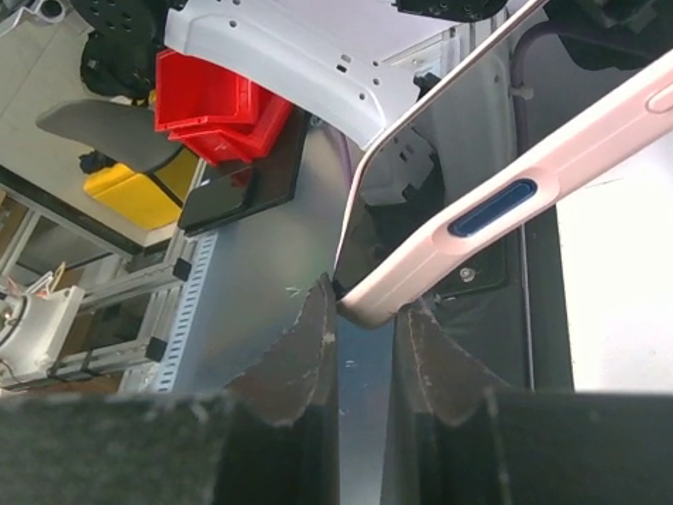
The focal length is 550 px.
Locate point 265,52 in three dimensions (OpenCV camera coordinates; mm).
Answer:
(-51, -146, 400)

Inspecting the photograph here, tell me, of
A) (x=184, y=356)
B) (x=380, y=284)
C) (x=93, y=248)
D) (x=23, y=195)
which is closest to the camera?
(x=380, y=284)

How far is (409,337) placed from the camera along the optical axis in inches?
4.08

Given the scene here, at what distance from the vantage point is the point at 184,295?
2.683 feet

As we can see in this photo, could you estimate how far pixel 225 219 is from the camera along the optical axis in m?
0.81

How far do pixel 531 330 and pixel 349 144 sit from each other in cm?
38.9

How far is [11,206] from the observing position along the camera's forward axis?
2.58 m

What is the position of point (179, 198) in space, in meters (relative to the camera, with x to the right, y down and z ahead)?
(-0.700, -0.247, 2.524)

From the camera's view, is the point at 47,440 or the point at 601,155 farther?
the point at 601,155

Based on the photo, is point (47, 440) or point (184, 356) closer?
point (47, 440)

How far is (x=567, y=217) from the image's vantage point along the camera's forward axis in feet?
1.57

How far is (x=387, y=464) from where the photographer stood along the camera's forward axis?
469mm

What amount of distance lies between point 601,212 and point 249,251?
1.528 feet

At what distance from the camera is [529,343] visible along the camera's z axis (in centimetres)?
44.7

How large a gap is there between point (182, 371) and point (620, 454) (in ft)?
2.44

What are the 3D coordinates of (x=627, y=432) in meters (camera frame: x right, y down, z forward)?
(0.017, 0.011, 0.031)

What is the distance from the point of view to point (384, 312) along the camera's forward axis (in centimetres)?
12.6

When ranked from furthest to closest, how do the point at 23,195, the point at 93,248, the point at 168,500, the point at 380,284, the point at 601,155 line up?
1. the point at 93,248
2. the point at 23,195
3. the point at 380,284
4. the point at 601,155
5. the point at 168,500

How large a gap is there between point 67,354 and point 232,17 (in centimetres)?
73.0

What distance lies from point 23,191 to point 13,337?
1896mm

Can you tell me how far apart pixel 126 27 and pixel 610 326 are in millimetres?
415

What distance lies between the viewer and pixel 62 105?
1907 millimetres

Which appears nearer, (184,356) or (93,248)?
(184,356)
